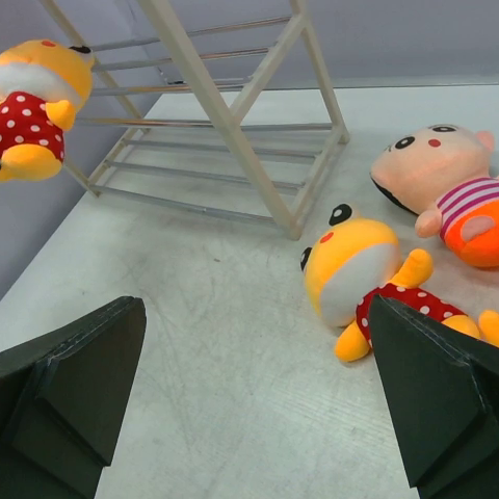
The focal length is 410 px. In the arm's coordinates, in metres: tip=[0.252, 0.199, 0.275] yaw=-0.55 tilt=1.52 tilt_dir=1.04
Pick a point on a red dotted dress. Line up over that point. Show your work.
Red dotted dress: pixel (20, 122)
Where the gripper would land: (385, 446)
Error right in the picture ≈ -0.282 m
Error up in the picture ≈ 0.293 m
Picture right, in the arm's axes = (cos(yaw), sin(yaw)) = (cos(-0.55), sin(-0.55)) = (0.853, -0.523)
Picture up, in the arm's axes = (-sin(yaw), cos(yaw)) = (0.523, 0.853)
Move = error right × picture right + error up × picture up = -0.282 × (0.853, -0.523) + 0.293 × (0.523, 0.853) = (-0.087, 0.397) m
Target = tip + move = (0.252, 0.199) + (-0.087, 0.397) = (0.165, 0.596) m
Distance to move = √((-0.087)² + 0.397²) = 0.406 m
Lined up already (within 0.02 m)? 0.406 ≥ 0.02, so no
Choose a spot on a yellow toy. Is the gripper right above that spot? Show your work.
Yellow toy: pixel (352, 265)
Where the gripper would land: (385, 446)
Error right in the picture ≈ 0.010 m (measured in the arm's xy plane; from this camera angle, the point appears left of the landing spot)
Error up in the picture ≈ 0.139 m
Picture right, in the arm's axes = (cos(yaw), sin(yaw)) = (cos(-0.55), sin(-0.55)) = (0.853, -0.523)
Picture up, in the arm's axes = (-sin(yaw), cos(yaw)) = (0.523, 0.853)
Move = error right × picture right + error up × picture up = 0.010 × (0.853, -0.523) + 0.139 × (0.523, 0.853) = (0.081, 0.113) m
Target = tip + move = (0.252, 0.199) + (0.081, 0.113) = (0.333, 0.312) m
Distance to move = √(0.081² + 0.113²) = 0.139 m
Lined up (within 0.02 m)? 0.139 ≥ 0.02, so no
